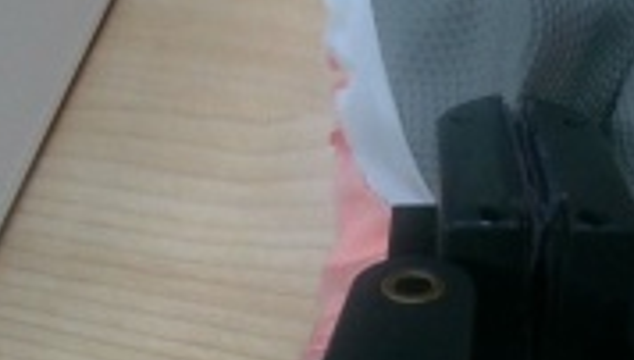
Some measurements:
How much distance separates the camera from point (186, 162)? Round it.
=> The depth of point (186, 162) is 23cm.
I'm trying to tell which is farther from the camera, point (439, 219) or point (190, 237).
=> In this photo, of point (439, 219) and point (190, 237), the more distant one is point (190, 237).
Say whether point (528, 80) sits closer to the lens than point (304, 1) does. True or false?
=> True.
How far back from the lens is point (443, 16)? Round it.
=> The distance from the camera to point (443, 16) is 12cm.
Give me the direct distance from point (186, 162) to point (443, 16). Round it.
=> The distance separating point (186, 162) and point (443, 16) is roughly 13cm.
